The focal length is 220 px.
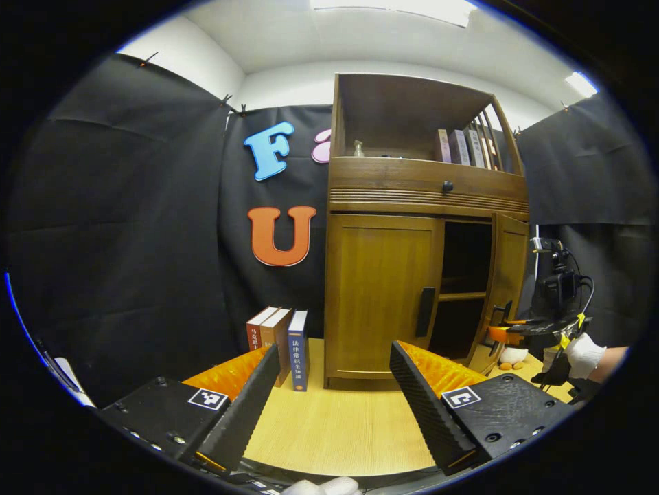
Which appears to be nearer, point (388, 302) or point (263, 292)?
point (388, 302)

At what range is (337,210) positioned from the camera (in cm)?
47.6

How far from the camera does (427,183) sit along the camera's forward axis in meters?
0.46

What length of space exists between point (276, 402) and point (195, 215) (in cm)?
79.3

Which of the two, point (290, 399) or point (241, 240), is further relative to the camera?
point (241, 240)

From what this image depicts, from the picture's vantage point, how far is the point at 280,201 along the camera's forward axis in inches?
36.79

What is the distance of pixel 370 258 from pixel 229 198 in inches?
28.93

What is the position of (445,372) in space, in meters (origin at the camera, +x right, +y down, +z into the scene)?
(0.063, 0.078, 0.089)

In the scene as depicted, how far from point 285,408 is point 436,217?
2.299 ft

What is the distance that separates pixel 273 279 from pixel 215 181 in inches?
21.91

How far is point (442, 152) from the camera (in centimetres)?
64.0

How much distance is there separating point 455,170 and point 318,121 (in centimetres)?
77.9

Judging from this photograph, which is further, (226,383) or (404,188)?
(404,188)

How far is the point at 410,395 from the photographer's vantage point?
9.3 centimetres

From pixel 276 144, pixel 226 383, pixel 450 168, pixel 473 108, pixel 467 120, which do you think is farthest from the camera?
pixel 276 144

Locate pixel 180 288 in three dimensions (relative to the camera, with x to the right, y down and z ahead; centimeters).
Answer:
(-55.1, 16.7, 66.1)

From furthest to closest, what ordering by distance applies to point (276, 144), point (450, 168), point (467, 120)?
point (276, 144) > point (467, 120) > point (450, 168)

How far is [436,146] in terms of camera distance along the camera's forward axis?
709mm

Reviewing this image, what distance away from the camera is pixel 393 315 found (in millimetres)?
482

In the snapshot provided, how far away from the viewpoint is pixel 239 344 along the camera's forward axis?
0.95 metres

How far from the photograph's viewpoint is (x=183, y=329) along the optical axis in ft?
2.11

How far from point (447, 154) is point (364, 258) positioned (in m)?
0.55

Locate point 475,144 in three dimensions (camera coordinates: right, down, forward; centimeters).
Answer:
(53.0, -43.3, 59.2)
